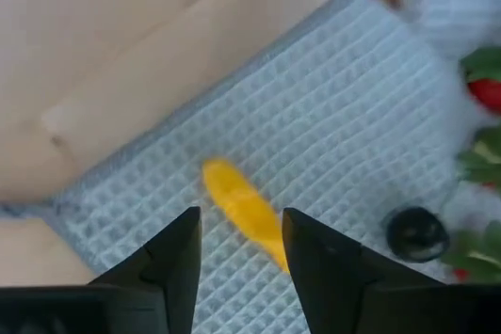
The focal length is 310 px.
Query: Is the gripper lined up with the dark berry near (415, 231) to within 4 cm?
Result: No
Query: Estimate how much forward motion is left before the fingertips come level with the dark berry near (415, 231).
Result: Looking down the gripper's axis, the fingertips are behind the dark berry near (415, 231) by 2.2 cm.
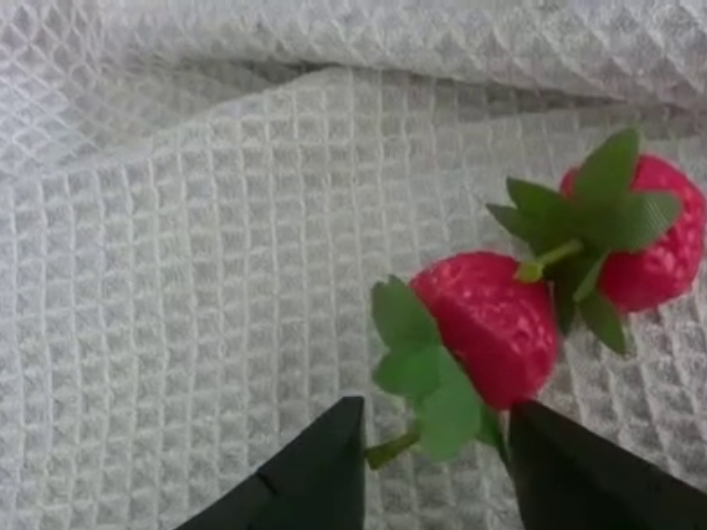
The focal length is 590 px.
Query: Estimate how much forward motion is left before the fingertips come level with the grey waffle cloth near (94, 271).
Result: Looking down the gripper's axis, the fingertips are behind the grey waffle cloth near (94, 271) by 4.2 cm.
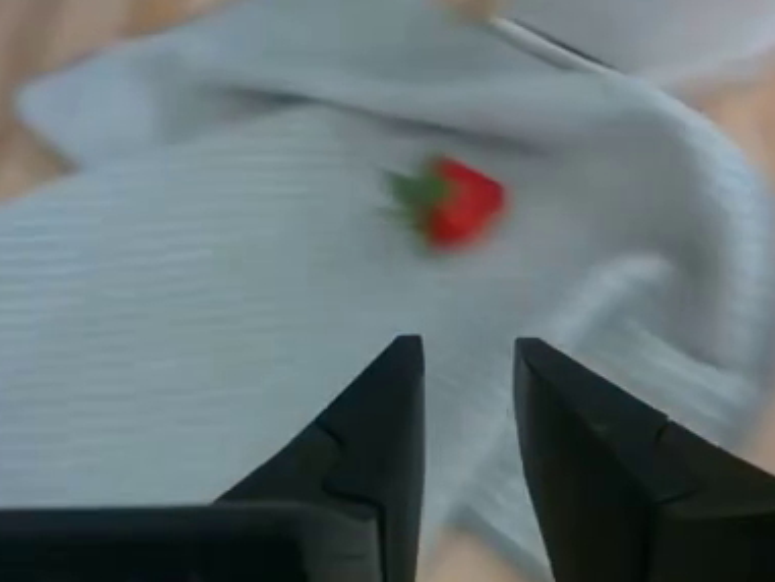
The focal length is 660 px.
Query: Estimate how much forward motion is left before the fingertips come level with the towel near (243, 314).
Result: Looking down the gripper's axis, the fingertips are behind the towel near (243, 314) by 13.4 cm.
